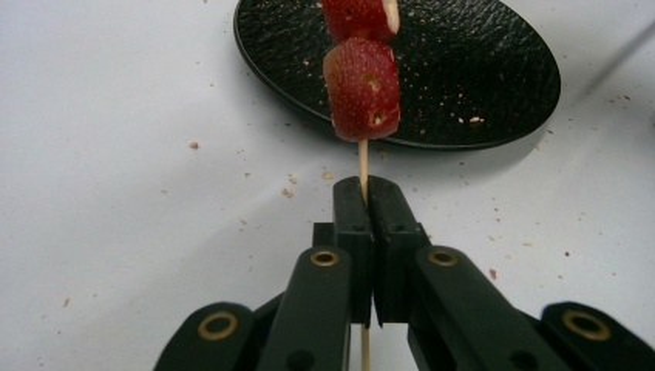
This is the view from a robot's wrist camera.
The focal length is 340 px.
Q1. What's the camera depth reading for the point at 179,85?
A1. The point at 179,85 sits about 19.3 cm away.

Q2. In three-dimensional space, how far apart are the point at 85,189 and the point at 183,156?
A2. I'd say 4.3 cm.

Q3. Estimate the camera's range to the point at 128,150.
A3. That's 16.2 cm.

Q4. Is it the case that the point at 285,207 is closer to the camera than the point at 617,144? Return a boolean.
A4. True

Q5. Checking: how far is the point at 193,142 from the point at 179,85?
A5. The distance is about 4.6 cm.

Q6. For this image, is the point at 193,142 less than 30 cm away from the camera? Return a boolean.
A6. True

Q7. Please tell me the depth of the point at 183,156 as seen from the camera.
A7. Approximately 16.4 cm.

